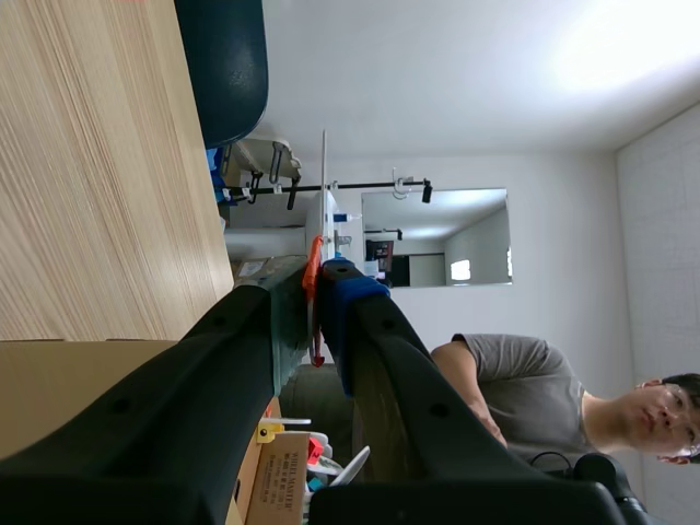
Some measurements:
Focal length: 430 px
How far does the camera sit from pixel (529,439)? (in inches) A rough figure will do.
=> 37
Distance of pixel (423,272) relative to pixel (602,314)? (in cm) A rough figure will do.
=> 111
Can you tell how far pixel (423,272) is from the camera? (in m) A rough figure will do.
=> 2.90
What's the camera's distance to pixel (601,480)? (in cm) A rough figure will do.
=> 87
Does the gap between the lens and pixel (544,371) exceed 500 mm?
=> Yes
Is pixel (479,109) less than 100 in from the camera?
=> Yes
